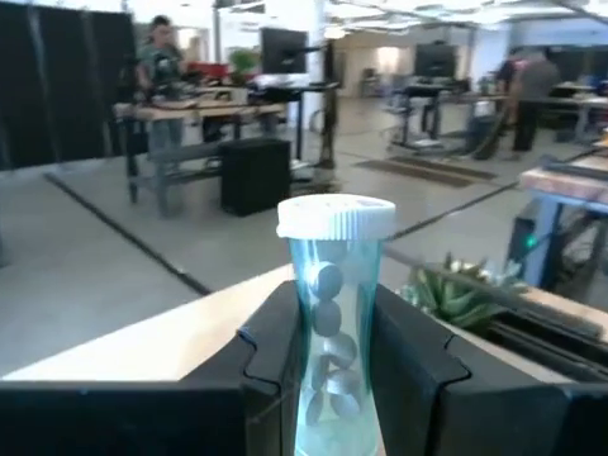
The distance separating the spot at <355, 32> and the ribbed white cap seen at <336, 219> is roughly 5666 mm.
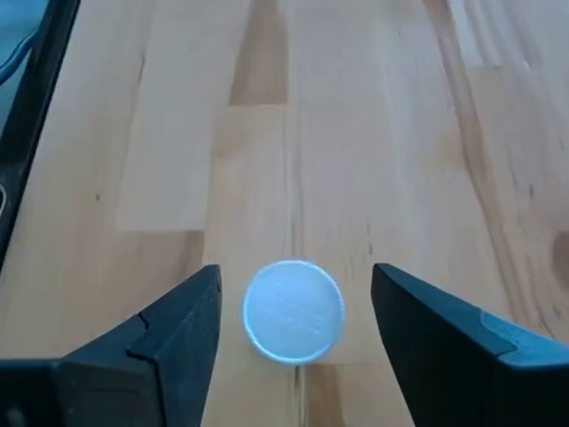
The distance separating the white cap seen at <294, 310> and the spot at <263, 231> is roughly 74 mm.
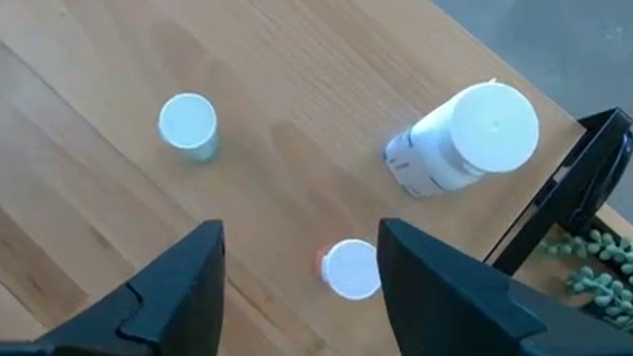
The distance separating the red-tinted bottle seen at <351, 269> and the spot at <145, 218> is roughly 250 mm.
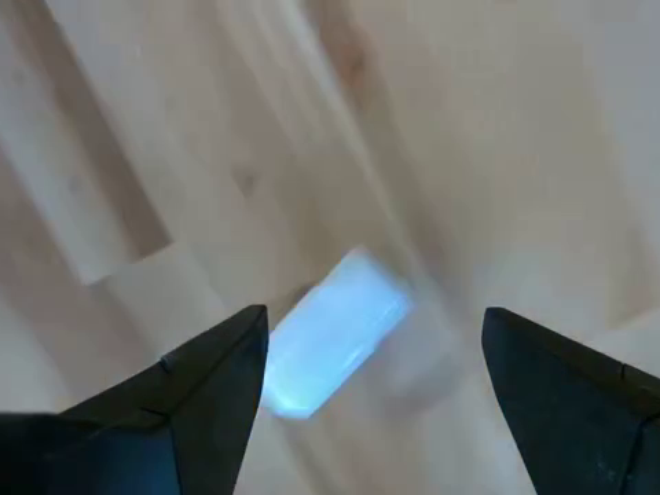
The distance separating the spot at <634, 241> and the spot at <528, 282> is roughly 50 mm.
